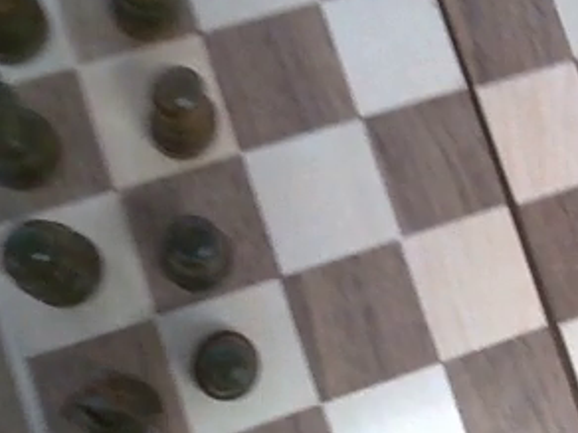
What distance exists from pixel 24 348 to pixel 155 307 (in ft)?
0.10

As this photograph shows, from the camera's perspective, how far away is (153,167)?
0.18 meters

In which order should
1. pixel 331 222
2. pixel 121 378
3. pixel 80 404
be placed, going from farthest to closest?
pixel 331 222 > pixel 121 378 > pixel 80 404

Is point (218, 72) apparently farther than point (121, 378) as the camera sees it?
Yes

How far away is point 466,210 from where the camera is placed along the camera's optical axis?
18.6 cm

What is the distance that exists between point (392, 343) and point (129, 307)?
0.200 ft

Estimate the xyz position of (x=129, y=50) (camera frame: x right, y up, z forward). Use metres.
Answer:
(-0.037, 0.039, 0.188)

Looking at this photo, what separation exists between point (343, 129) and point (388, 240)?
0.094ft

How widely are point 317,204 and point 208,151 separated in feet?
0.09

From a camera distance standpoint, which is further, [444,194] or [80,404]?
[444,194]

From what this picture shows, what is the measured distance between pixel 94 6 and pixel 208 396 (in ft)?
0.31

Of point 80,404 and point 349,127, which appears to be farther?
point 349,127

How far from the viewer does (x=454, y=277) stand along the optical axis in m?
0.18

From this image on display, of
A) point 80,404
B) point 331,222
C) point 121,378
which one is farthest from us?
point 331,222

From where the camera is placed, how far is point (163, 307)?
0.18 m

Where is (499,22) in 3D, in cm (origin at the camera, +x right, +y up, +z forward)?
(5.3, 4.8, 19.6)

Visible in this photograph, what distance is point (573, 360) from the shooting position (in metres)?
0.18

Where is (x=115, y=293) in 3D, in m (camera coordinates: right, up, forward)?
(-0.039, -0.018, 0.177)

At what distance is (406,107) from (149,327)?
0.08 m

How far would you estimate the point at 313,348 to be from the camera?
0.18 m

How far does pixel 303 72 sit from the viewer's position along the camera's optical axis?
7.48 inches

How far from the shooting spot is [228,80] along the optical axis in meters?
0.19

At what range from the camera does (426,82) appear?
0.19 meters
